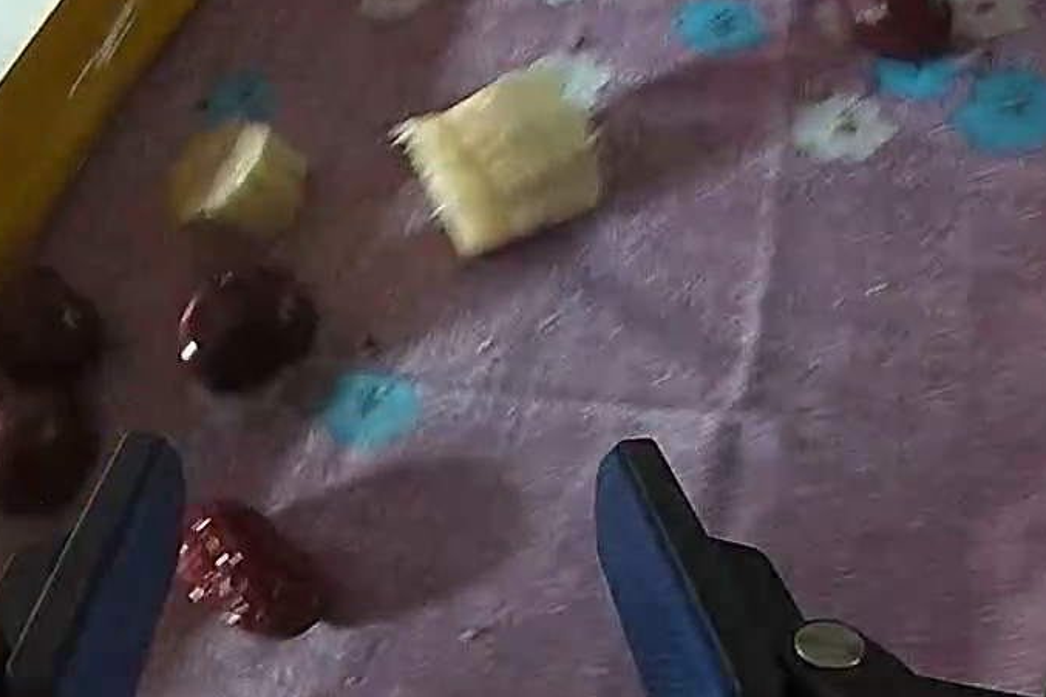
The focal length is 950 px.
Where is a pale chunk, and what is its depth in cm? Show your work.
Position in the image: (509, 158)
Edges: (430, 199), (588, 124)
Size in pixels = √((588 - 430)² + (199 - 124)²) = 175 px
Real size ≈ 3.4 cm
Depth = focal length · real size / size in pixels = 950 · 3.4 / 175 = 18.5 cm
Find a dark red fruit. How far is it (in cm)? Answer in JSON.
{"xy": [249, 571], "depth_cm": 15.5}
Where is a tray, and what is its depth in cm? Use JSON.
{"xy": [30, 135], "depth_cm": 23.3}
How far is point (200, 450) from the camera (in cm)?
19.1
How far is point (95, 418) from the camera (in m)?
0.205
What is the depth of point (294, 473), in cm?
18.1
